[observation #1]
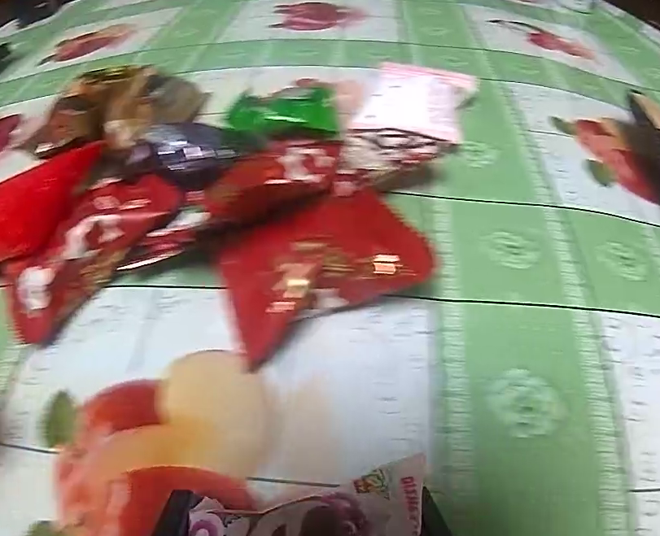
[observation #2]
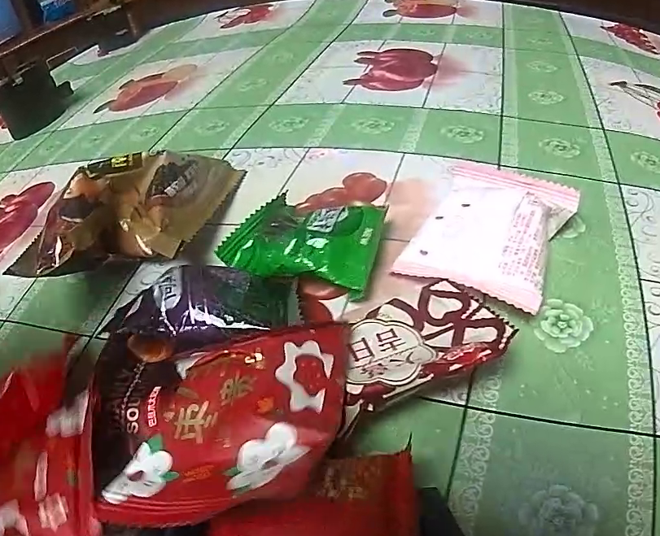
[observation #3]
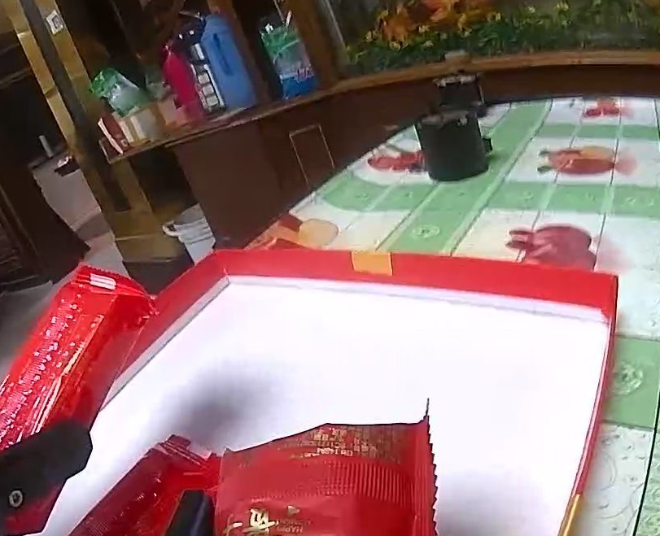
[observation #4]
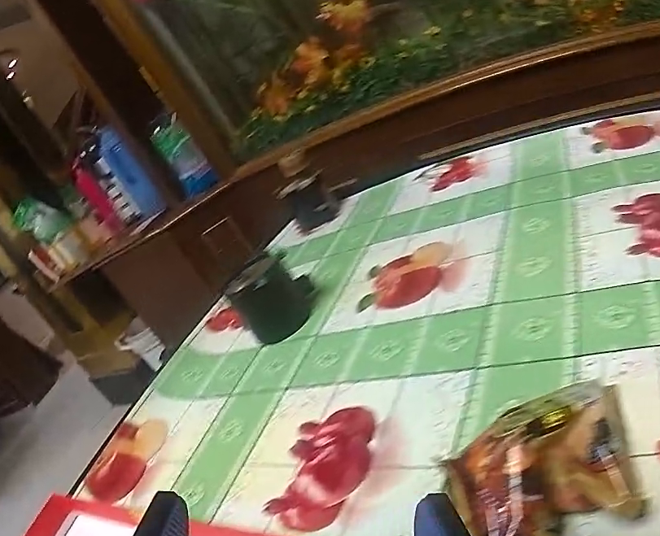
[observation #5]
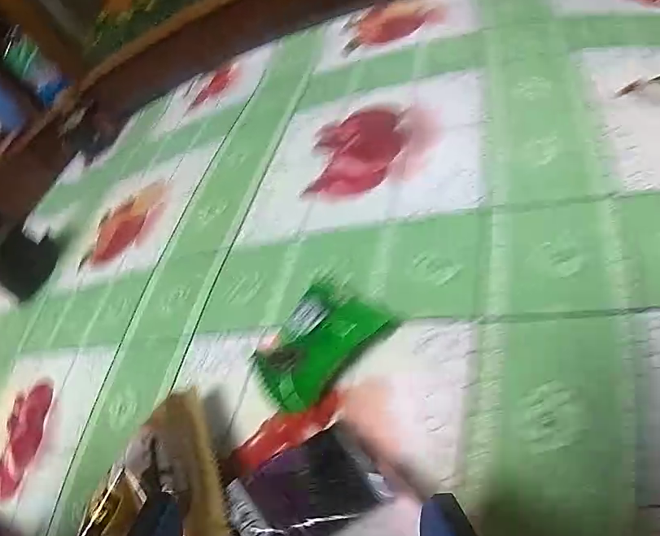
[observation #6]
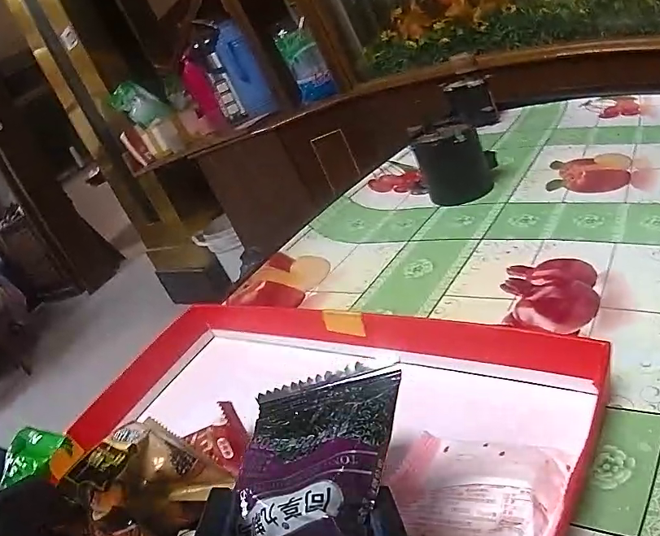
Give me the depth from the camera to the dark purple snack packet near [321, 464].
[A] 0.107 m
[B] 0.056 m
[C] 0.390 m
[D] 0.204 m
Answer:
[A] 0.107 m
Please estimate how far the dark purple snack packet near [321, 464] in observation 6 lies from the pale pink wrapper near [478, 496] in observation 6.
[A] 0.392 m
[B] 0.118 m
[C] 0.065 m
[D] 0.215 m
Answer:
[C] 0.065 m
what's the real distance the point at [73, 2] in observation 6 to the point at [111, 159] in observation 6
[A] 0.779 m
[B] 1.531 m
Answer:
[A] 0.779 m
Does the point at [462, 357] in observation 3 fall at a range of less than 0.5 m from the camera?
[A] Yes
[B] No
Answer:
[A] Yes
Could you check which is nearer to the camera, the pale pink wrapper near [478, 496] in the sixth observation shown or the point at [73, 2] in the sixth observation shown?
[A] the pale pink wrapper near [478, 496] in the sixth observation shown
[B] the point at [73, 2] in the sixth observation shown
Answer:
[A] the pale pink wrapper near [478, 496] in the sixth observation shown
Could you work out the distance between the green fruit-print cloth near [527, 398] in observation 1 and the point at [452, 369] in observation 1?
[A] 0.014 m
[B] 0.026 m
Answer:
[B] 0.026 m
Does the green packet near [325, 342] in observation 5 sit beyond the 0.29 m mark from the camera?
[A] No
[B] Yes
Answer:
[A] No
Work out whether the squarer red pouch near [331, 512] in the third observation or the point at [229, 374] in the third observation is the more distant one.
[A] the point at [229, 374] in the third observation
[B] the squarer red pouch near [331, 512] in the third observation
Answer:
[A] the point at [229, 374] in the third observation
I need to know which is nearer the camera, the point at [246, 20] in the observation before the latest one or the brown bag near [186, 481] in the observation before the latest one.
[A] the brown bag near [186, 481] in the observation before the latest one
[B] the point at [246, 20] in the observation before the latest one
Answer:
[A] the brown bag near [186, 481] in the observation before the latest one
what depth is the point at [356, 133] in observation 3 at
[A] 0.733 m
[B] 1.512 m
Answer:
[B] 1.512 m
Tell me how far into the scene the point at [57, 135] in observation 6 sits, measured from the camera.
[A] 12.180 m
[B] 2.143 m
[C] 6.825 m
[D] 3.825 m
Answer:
[D] 3.825 m
